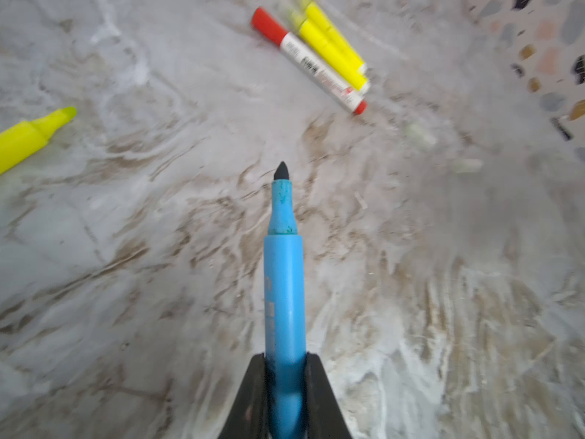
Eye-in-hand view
Assess if the point at (x=138, y=385) is at a larger distance from the camera than the point at (x=273, y=309).
yes

camera to the point at (x=176, y=51) distance pls
(in millimetres)
223 millimetres

How far back from the lens is the point at (x=317, y=117)? (in millimetres)
255 millimetres

In this image, which is closer: the point at (x=178, y=338) or the point at (x=535, y=304)?
the point at (x=178, y=338)

